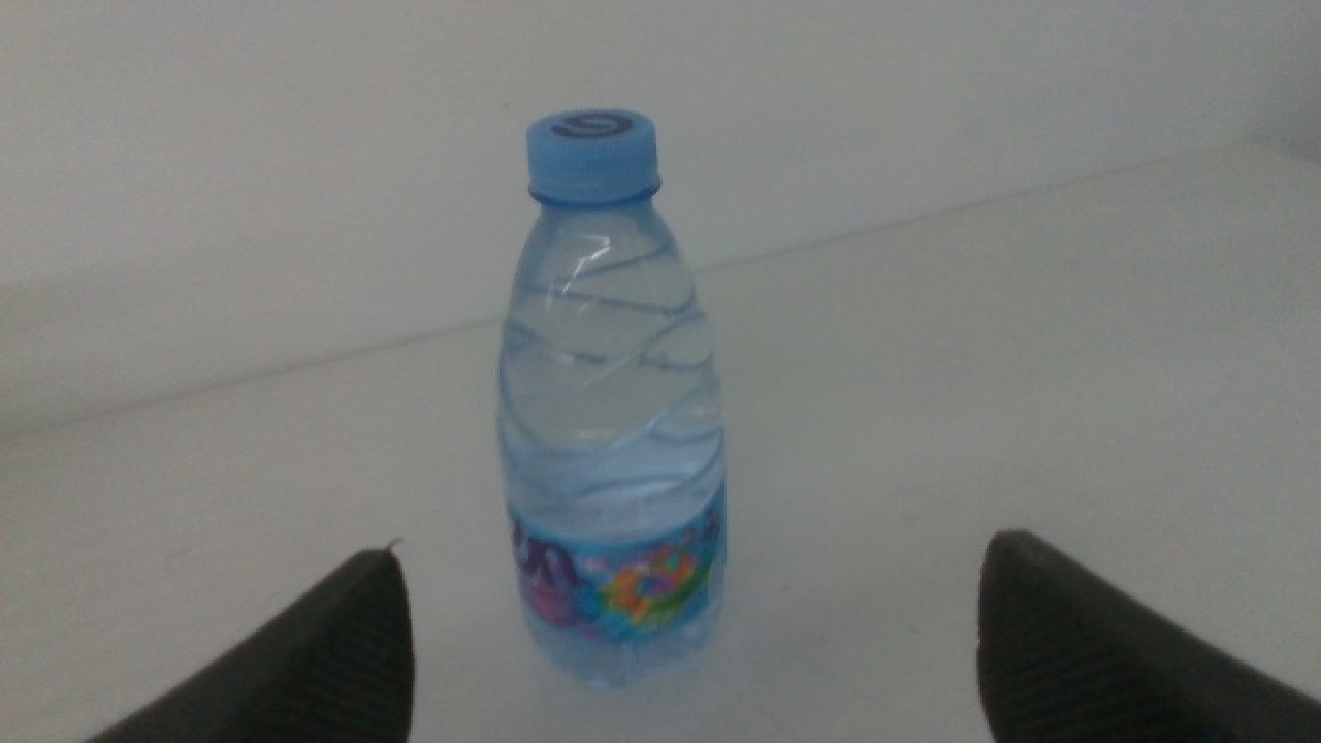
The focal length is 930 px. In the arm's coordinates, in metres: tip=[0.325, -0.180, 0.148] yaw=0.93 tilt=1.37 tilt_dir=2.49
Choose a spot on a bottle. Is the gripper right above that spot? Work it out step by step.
Bottle: pixel (614, 413)
Going straight down, the gripper lands: below the image
Error right in the image ~ -0.014 m
Error up in the image ~ 0.108 m
Image right, in the arm's axes = (cos(yaw), sin(yaw)) = (cos(0.93), sin(0.93)) = (0.598, 0.802)
Image up, in the arm's axes = (-sin(yaw), cos(yaw)) = (-0.802, 0.598)
Move = error right * image right + error up * image up = -0.014 * (0.598, 0.802) + 0.108 * (-0.802, 0.598) = (-0.095, 0.053) m
Goal = tip + move = (0.325, -0.180) + (-0.095, 0.053) = (0.230, -0.127) m
Length of the move = sqrt((-0.095)**2 + 0.053**2) = 0.109 m
Lined up (within 0.02 m)? 0.109 >= 0.02, so no
